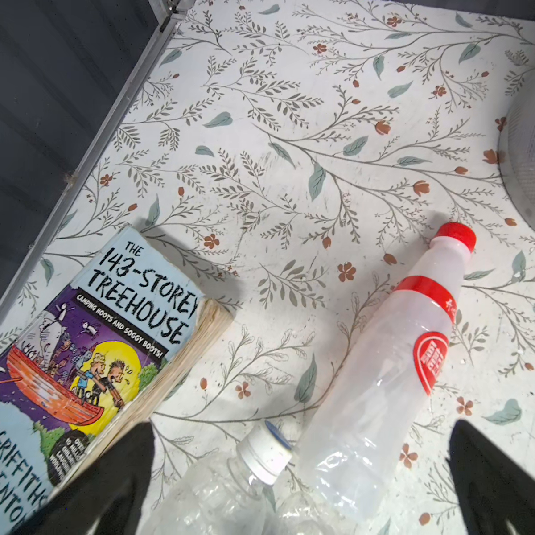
Would a person carrying the white red-labelled bottle at (x=351, y=441) over to the book at (x=99, y=359) have to move it toward the right or the left side of the photo? Answer: left
To be placed on the white red-labelled bottle at (x=351, y=441), does the book at (x=99, y=359) have to go down or up in the frame? Answer: down
